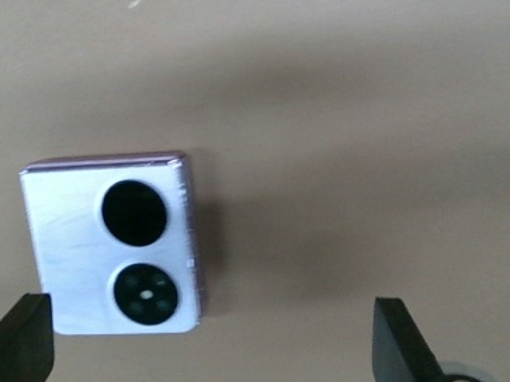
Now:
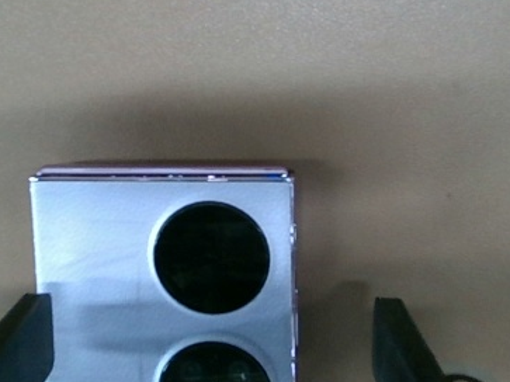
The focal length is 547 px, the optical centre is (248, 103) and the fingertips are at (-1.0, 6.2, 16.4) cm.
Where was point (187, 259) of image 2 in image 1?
[120, 213]
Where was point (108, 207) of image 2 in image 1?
[70, 186]
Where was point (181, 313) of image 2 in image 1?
[120, 248]
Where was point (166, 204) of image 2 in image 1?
[104, 182]
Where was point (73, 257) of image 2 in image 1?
[53, 217]
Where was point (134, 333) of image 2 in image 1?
[93, 261]
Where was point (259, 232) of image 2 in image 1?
[160, 196]
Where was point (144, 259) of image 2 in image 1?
[94, 216]
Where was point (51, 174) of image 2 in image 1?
[34, 168]
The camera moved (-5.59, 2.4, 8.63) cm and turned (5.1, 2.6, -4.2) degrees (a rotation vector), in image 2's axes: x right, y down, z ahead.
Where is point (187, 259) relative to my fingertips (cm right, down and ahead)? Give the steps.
Match in image 1: (120, 213)
Lens distortion: small
Without the rotation = (120, 213) rotated by (-5.1, -2.6, 4.2) degrees = (81, 255)
Shift in x = 81 - 187 = -106 px
Pixels from centre = 81 - 248 = -167 px
Depth = (focal length × move right - pixels from centre × move ahead) / shift = (547 × (-5.59) - (-167) × 8.63) / (-106) = (-3057.73 - (-1441.21)) / (-106) = -1616.52 / (-106) = 15.3 cm
Right of the camera = (x - centre x) × depth / focal length = (187 - 248) × 15.3 / 547 = -1.7 cm
Down from the camera = (y - centre y) × depth / focal length = (259 - 103) × 15.3 / 547 = 4.4 cm
From the fingertips = (right, down, depth) - fingertips = (-1.7, 4.4, 15.3) - (-1.0, 6.2, 16.4) = (-0.7, -1.8, -1.1) cm
Between the fingers? no
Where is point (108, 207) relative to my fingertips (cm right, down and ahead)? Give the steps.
Match in image 1: (70, 186)
Lens distortion: small
Without the rotation = (70, 186) rotated by (-5.1, -2.6, 4.2) degrees = (31, 224)
Shift in x = 31 - 108 = -77 px
Pixels from centre = 31 - 248 = -217 px
Depth = (focal length × move right - pixels from centre × move ahead) / shift = (547 × (-5.59) - (-217) × 8.63) / (-77) = (-3057.73 - (-1872.71)) / (-77) = -1185.02 / (-77) = 15.4 cm
Right of the camera = (x - centre x) × depth / focal length = (108 - 248) × 15.4 / 547 = -3.9 cm
Down from the camera = (y - centre y) × depth / focal length = (207 - 103) × 15.4 / 547 = 2.9 cm
From the fingertips = (right, down, depth) - fingertips = (-3.9, 2.9, 15.4) - (-1.0, 6.2, 16.4) = (-2.9, -3.3, -1.0) cm
Between the fingers? no
